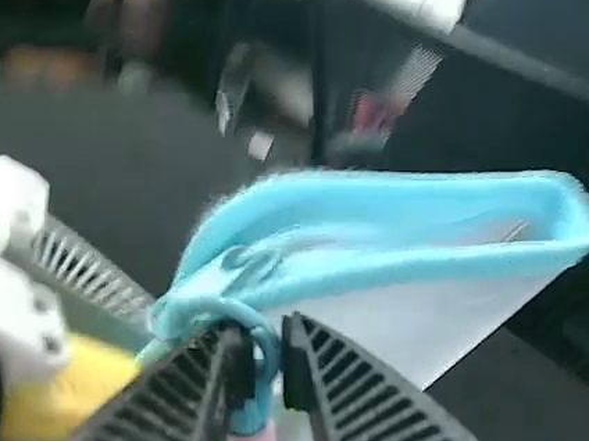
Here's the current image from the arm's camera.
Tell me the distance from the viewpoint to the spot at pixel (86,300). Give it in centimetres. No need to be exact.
Close to 18 centimetres.

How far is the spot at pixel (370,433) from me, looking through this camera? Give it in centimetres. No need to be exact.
It's roughly 10 centimetres from the lens.

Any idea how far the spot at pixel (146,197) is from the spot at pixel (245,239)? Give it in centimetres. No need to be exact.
Somewhere around 37 centimetres.

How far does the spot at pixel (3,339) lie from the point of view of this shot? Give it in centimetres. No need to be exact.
13 centimetres from the camera.

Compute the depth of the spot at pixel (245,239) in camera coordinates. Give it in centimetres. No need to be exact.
Approximately 16 centimetres.

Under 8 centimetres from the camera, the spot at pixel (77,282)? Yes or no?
no

